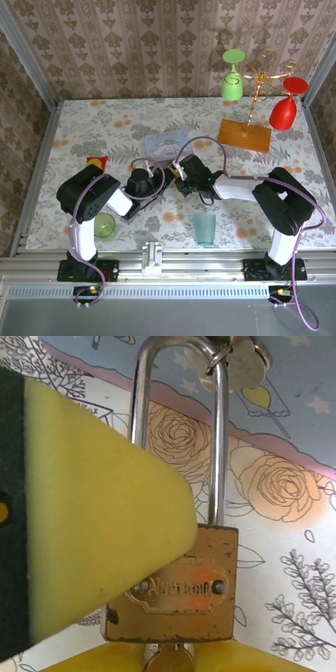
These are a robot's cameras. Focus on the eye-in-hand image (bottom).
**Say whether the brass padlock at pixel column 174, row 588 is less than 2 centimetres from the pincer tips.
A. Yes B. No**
B

